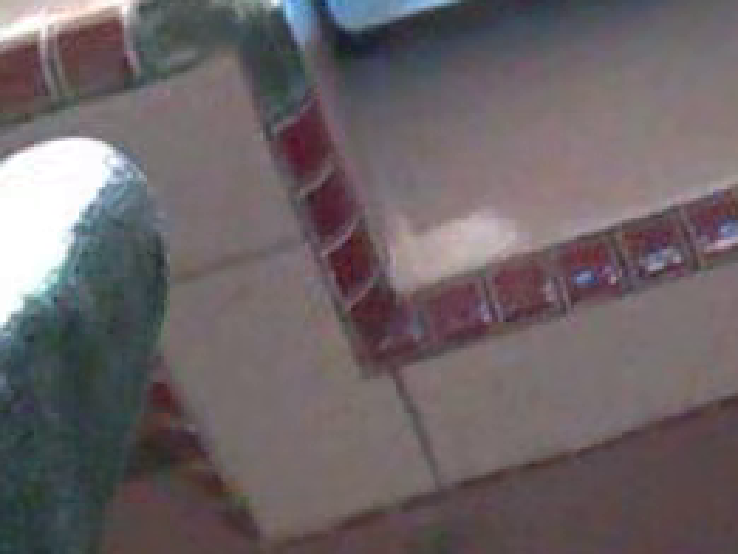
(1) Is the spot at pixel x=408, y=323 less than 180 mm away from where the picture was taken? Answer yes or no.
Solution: No
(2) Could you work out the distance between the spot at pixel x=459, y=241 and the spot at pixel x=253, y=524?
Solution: Roughly 109 mm
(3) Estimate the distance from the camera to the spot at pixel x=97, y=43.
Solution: Roughly 260 mm
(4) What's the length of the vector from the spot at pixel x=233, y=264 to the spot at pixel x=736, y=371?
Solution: Roughly 157 mm
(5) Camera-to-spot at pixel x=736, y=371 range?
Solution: Roughly 345 mm
